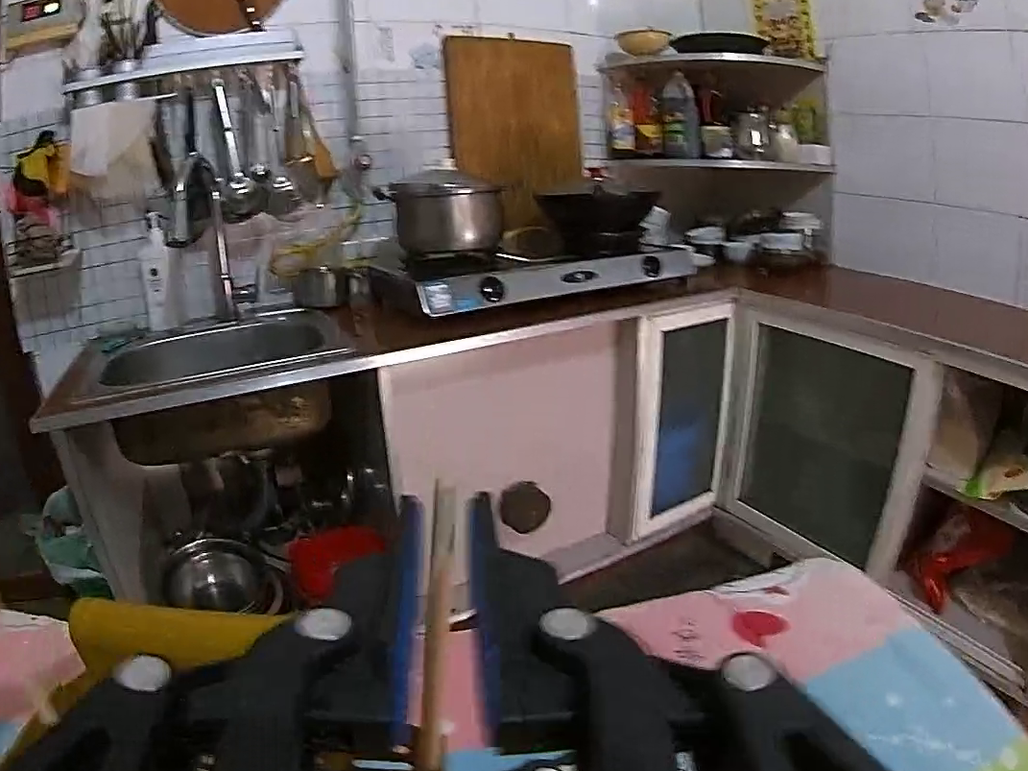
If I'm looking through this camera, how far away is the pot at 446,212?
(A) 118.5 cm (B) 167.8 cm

(A)

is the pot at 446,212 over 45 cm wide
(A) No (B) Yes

(A)

